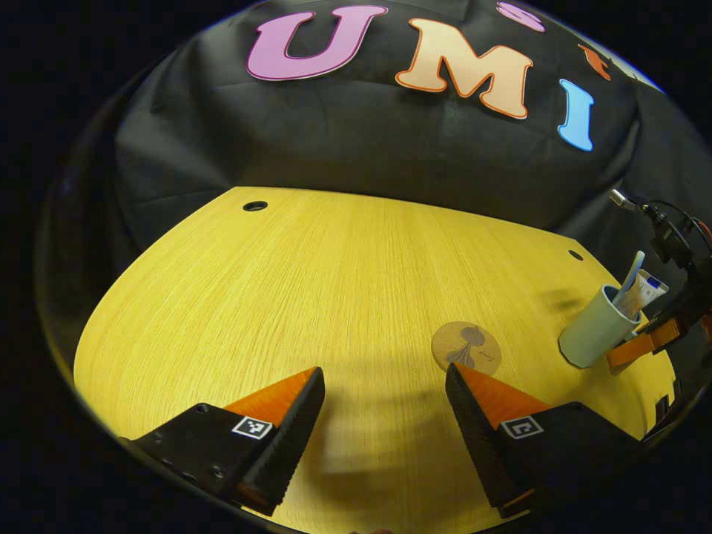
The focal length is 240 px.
Going straight from the round brown coaster near <465, 346> to point <206, 352> covers 26.1 centimeters.
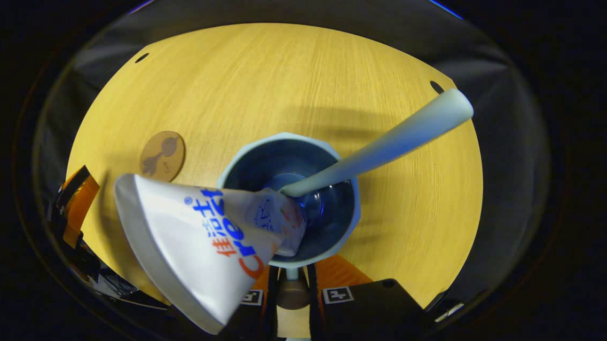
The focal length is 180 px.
Going straight from the coaster near <162, 155> to the pale cup near <249, 167> covers 16.8 centimeters.
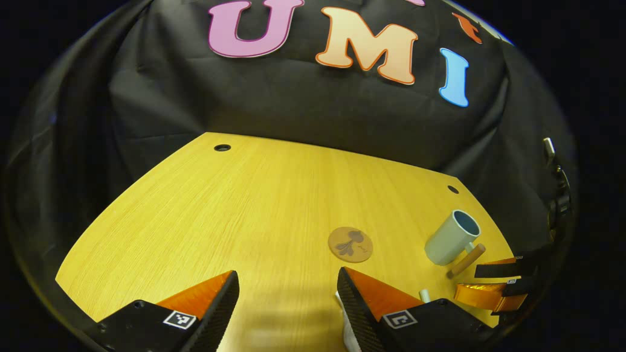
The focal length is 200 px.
Going straight from point <423, 203> to point <127, 182> covers 110.5 centimeters.
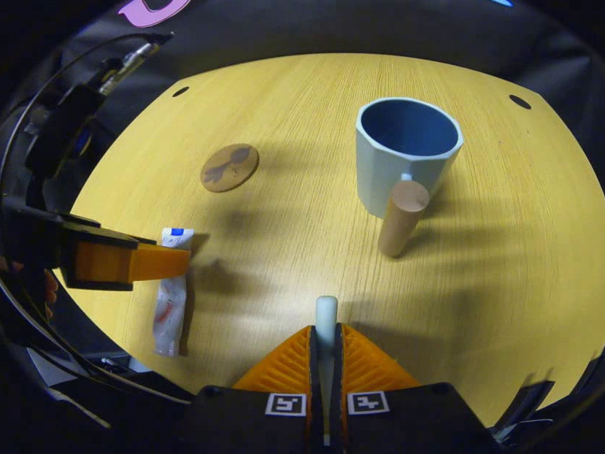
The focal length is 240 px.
Going straight from the toothbrush near <325, 318> to point <317, 179> covers 16.9 centimeters.
